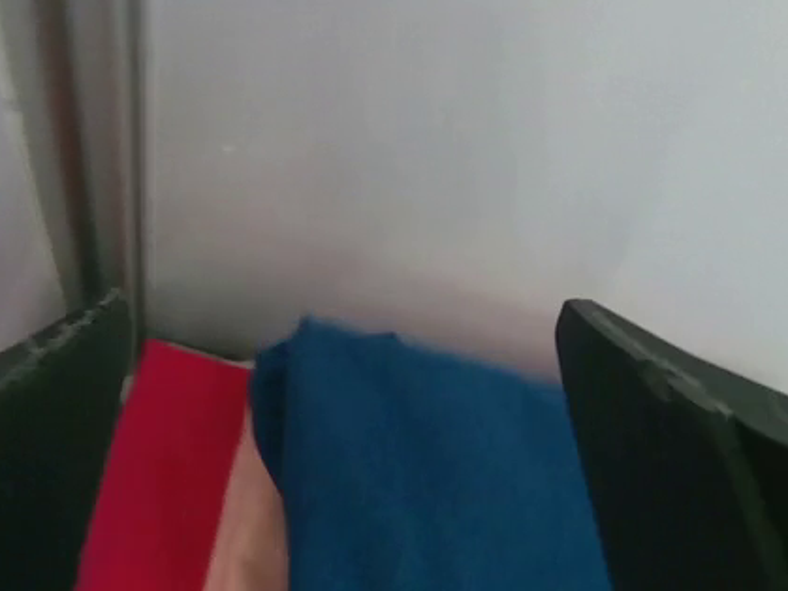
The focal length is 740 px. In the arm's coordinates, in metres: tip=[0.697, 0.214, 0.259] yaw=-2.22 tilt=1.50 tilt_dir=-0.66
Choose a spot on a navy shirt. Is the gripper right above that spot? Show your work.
Navy shirt: pixel (424, 520)
Going straight down, the gripper lands at: (276, 481)
Gap right in the picture ~ 0.049 m
Gap up in the picture ~ -0.010 m
Picture right, in the arm's axes = (cos(yaw), sin(yaw)) = (cos(-2.22), sin(-2.22)) = (-0.605, -0.797)
Picture up, in the arm's axes = (-sin(yaw), cos(yaw)) = (0.797, -0.605)
Move = gap right * picture right + gap up * picture up = 0.049 * (-0.605, -0.797) + (-0.010) * (0.797, -0.605) = (-0.038, -0.033) m
New position = tip + move = (0.697, 0.214) + (-0.038, -0.033) = (0.659, 0.181) m
Distance to move = sqrt((-0.038)**2 + (-0.033)**2) = 0.050 m
Lined up (within 0.02 m)? 0.050 >= 0.02, so no
